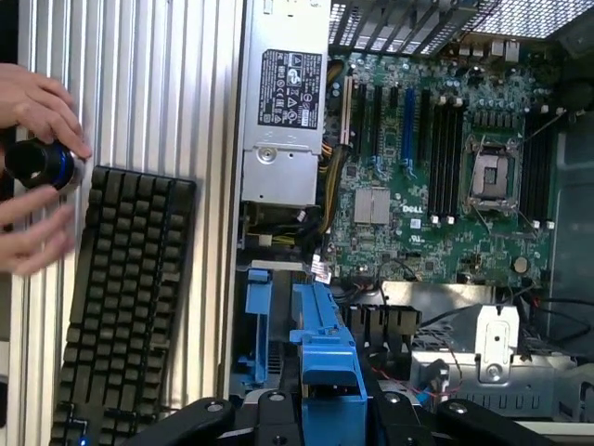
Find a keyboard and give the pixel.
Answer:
121,297
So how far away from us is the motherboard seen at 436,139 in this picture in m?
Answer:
0.468 metres
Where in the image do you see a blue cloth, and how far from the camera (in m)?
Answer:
I don't see any blue cloth in this image.
